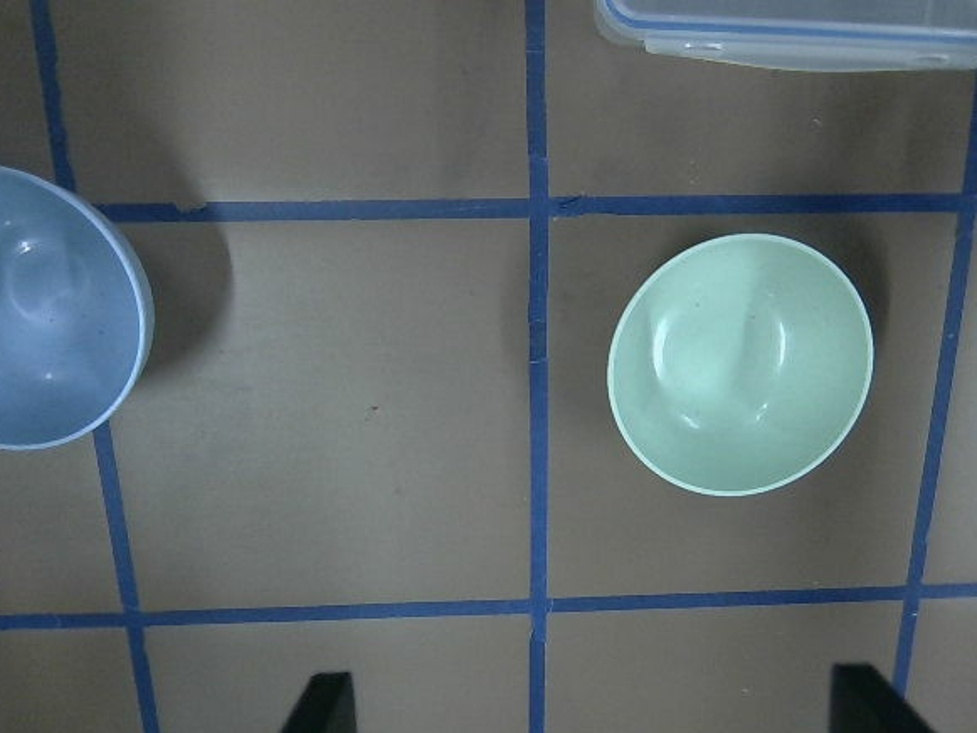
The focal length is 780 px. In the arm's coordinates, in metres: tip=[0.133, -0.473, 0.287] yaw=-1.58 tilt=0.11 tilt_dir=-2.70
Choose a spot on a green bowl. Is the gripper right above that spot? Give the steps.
Green bowl: at (740, 357)
Spot straight below the gripper: (526, 397)
Error right in the picture ≈ 0.122 m
Error up in the picture ≈ 0.020 m
Picture right, in the arm's axes = (cos(yaw), sin(yaw)) = (cos(-1.58), sin(-1.58)) = (-0.009, -1.000)
Picture up, in the arm's axes = (-sin(yaw), cos(yaw)) = (1.000, -0.009)
Move = error right × picture right + error up × picture up = 0.122 × (-0.009, -1.000) + 0.020 × (1.000, -0.009) = (0.019, -0.122) m
Target = tip + move = (0.133, -0.473) + (0.019, -0.122) = (0.152, -0.595) m
Length of the move = √(0.019² + (-0.122)²) = 0.123 m
Lined up (within 0.02 m)? 0.123 ≥ 0.02, so no
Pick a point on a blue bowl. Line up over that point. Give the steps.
Blue bowl: at (68, 286)
Spot straight below the gripper: (526, 397)
Error right in the picture ≈ -0.239 m
Error up in the picture ≈ 0.071 m
Picture right, in the arm's axes = (cos(yaw), sin(yaw)) = (cos(-1.58), sin(-1.58)) = (-0.009, -1.000)
Picture up, in the arm's axes = (-sin(yaw), cos(yaw)) = (1.000, -0.009)
Move = error right × picture right + error up × picture up = -0.239 × (-0.009, -1.000) + 0.071 × (1.000, -0.009) = (0.073, 0.238) m
Target = tip + move = (0.133, -0.473) + (0.073, 0.238) = (0.206, -0.235) m
Length of the move = √(0.073² + 0.238²) = 0.249 m
Lined up before the move (within 0.02 m)? 0.249 ≥ 0.02, so no
